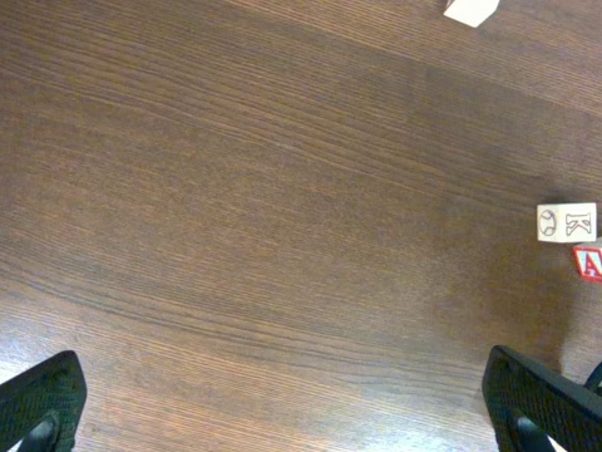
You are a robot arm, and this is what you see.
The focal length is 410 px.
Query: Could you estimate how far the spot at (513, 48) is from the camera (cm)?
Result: 34.8 cm
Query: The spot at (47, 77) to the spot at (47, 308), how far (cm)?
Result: 18.3 cm
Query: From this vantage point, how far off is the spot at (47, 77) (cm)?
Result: 31.3 cm
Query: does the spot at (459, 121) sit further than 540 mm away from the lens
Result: no
